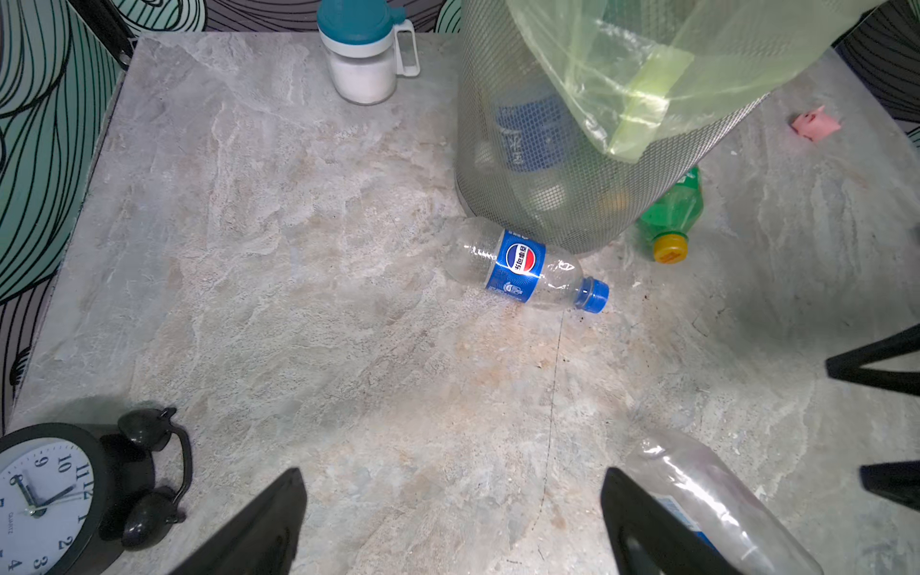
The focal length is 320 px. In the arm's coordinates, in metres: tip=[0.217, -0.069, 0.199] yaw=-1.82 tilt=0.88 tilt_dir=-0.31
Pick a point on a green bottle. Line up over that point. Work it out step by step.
Green bottle: at (672, 214)
Where the gripper would land: (434, 459)
Offset right in the image ≈ 0.245 m
Offset up in the image ≈ 0.216 m
Image right, in the arm's axes = (cos(yaw), sin(yaw)) = (cos(-1.82), sin(-1.82)) = (-0.247, -0.969)
Image up, in the arm's axes = (-sin(yaw), cos(yaw)) = (0.969, -0.247)
Move = offset right * image right + offset up * image up = 0.245 * (-0.247, -0.969) + 0.216 * (0.969, -0.247) = (0.149, -0.291) m
New position = tip + move = (0.217, -0.069) + (0.149, -0.291) = (0.366, -0.360) m
Distance to move = sqrt(0.149^2 + (-0.291)^2) = 0.327 m
Lined up before the move (within 0.02 m)? 0.327 >= 0.02, so no
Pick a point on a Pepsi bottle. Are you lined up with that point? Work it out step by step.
Pepsi bottle: at (500, 260)
Where the gripper would land: (434, 459)
Offset right in the image ≈ 0.055 m
Offset up in the image ≈ 0.152 m
Image right, in the arm's axes = (cos(yaw), sin(yaw)) = (cos(-1.82), sin(-1.82)) = (-0.247, -0.969)
Image up, in the arm's axes = (-sin(yaw), cos(yaw)) = (0.969, -0.247)
Move = offset right * image right + offset up * image up = 0.055 * (-0.247, -0.969) + 0.152 * (0.969, -0.247) = (0.134, -0.091) m
New position = tip + move = (0.217, -0.069) + (0.134, -0.091) = (0.351, -0.160) m
Distance to move = sqrt(0.134^2 + (-0.091)^2) = 0.162 m
Lined up (within 0.02 m)? 0.162 >= 0.02, so no
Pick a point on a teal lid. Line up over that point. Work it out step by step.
Teal lid: at (350, 20)
Where the gripper would land: (434, 459)
Offset right in the image ≈ -0.101 m
Offset up in the image ≈ 0.415 m
Image right, in the arm's axes = (cos(yaw), sin(yaw)) = (cos(-1.82), sin(-1.82)) = (-0.247, -0.969)
Image up, in the arm's axes = (-sin(yaw), cos(yaw)) = (0.969, -0.247)
Move = offset right * image right + offset up * image up = -0.101 * (-0.247, -0.969) + 0.415 * (0.969, -0.247) = (0.427, -0.005) m
New position = tip + move = (0.217, -0.069) + (0.427, -0.005) = (0.644, -0.074) m
Distance to move = sqrt(0.427^2 + (-0.005)^2) = 0.427 m
Lined up before the move (within 0.02 m)? 0.427 >= 0.02, so no
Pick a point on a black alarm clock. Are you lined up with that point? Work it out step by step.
Black alarm clock: at (84, 508)
Where the gripper would land: (434, 459)
Offset right in the image ≈ -0.238 m
Offset up in the image ≈ -0.025 m
Image right, in the arm's axes = (cos(yaw), sin(yaw)) = (cos(-1.82), sin(-1.82)) = (-0.247, -0.969)
Image up, in the arm's axes = (-sin(yaw), cos(yaw)) = (0.969, -0.247)
Move = offset right * image right + offset up * image up = -0.238 * (-0.247, -0.969) + (-0.025) * (0.969, -0.247) = (0.035, 0.237) m
New position = tip + move = (0.217, -0.069) + (0.035, 0.237) = (0.252, 0.168) m
Distance to move = sqrt(0.035^2 + 0.237^2) = 0.240 m
Lined up (within 0.02 m)? 0.240 >= 0.02, so no
